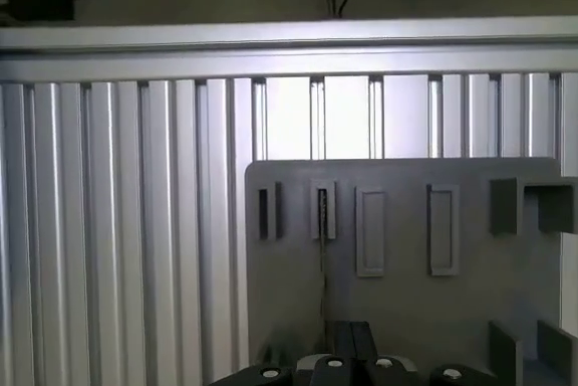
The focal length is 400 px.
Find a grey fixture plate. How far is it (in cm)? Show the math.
Position in the image: (428, 266)
Edge pixels: (248, 276), (559, 276)
Apparent size = 559 − 248 = 311 px
Actual size ≈ 20.6 cm
Distance from the camera = focal length × actual size ÷ apparent size = 400 × 20.6 ÷ 311 = 26.5 cm
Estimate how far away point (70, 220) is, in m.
0.272
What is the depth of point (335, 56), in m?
0.266
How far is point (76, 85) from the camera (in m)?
0.269
